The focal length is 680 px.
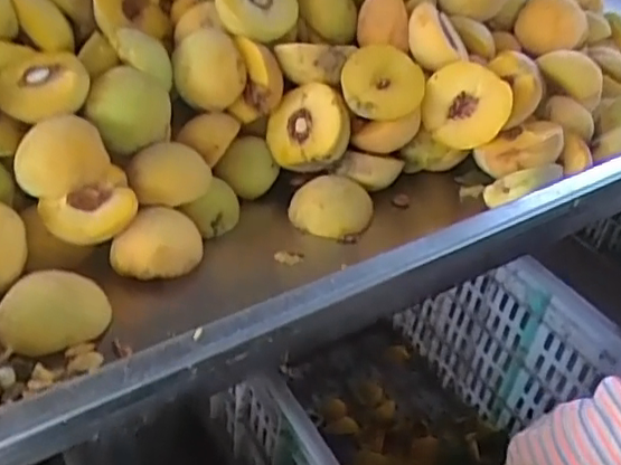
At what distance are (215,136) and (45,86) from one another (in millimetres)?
134

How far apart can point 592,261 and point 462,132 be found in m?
0.560

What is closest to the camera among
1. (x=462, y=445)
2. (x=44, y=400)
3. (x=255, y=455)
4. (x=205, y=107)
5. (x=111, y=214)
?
(x=44, y=400)

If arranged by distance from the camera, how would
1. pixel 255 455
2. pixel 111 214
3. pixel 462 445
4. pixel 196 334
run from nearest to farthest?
pixel 196 334 < pixel 111 214 < pixel 255 455 < pixel 462 445

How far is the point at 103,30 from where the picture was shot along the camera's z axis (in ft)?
1.905

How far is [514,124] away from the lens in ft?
1.828

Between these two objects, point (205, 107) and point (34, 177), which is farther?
point (205, 107)

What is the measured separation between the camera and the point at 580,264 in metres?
1.019

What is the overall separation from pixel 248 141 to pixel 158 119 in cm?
8.6

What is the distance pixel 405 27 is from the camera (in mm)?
610

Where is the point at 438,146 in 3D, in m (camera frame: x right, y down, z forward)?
(0.110, -0.074, 0.582)

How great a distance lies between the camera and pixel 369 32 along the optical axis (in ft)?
2.003

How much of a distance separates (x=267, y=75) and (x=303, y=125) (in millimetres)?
52

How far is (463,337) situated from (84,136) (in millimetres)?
542

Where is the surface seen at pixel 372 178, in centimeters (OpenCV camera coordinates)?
(5.2, -4.6, 57.0)

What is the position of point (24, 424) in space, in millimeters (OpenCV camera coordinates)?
(-133, 89, 319)

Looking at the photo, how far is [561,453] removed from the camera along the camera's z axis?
0.374 metres

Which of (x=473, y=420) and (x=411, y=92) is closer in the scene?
(x=411, y=92)

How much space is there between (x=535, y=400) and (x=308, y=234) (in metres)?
0.390

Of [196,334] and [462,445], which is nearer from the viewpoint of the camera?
[196,334]

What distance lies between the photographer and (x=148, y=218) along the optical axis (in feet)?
1.590

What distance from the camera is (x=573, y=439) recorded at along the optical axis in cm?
37.9

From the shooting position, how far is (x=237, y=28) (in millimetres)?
557
